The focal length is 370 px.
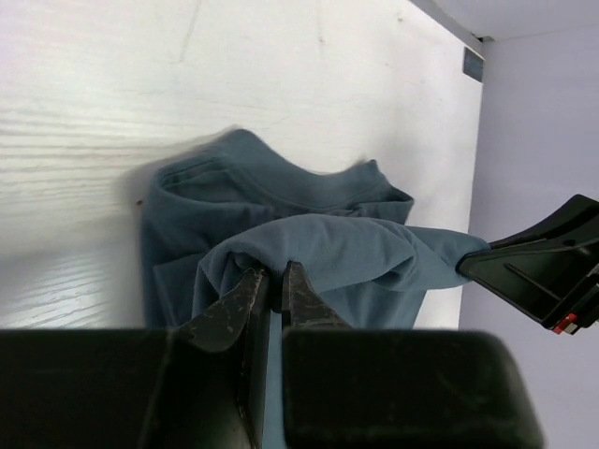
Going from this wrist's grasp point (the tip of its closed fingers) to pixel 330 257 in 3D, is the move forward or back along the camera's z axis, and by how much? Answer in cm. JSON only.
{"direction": "forward", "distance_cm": 2.5}

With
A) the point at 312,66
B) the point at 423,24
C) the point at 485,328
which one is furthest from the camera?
the point at 485,328

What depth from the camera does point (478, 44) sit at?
1.866 feet

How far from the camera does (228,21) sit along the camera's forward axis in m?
0.197

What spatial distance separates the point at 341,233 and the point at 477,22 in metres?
0.495

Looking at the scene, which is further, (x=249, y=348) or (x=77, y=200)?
(x=77, y=200)

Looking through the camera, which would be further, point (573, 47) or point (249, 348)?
point (573, 47)

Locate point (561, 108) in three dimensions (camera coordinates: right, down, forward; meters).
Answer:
(0.425, -0.189, 0.574)

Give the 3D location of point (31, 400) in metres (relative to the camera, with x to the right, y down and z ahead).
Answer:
(-0.022, 0.015, 0.031)

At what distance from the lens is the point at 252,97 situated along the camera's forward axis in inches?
8.55

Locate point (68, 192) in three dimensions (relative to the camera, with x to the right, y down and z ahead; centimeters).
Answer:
(-9.1, -1.5, 14.9)

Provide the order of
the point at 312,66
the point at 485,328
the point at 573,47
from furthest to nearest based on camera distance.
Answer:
the point at 485,328, the point at 573,47, the point at 312,66

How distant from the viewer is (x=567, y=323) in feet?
0.907

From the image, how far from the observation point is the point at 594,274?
0.268m

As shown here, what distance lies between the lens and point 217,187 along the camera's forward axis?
7.93 inches

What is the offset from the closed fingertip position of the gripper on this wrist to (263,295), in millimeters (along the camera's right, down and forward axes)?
(-3, 3, -40)

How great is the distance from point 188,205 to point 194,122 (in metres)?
0.044

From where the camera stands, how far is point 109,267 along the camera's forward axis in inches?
6.54

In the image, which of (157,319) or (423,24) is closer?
(157,319)

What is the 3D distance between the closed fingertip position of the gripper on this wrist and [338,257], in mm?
41

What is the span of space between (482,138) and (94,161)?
660mm

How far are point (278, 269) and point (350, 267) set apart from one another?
63mm

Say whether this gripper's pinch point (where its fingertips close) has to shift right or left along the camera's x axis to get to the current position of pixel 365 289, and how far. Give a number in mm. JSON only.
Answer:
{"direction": "right", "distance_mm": 59}

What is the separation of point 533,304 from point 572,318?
0.026 metres

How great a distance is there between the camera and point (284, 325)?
0.086 m

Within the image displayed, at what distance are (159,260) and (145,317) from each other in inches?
1.17

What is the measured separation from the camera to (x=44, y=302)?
5.82 inches
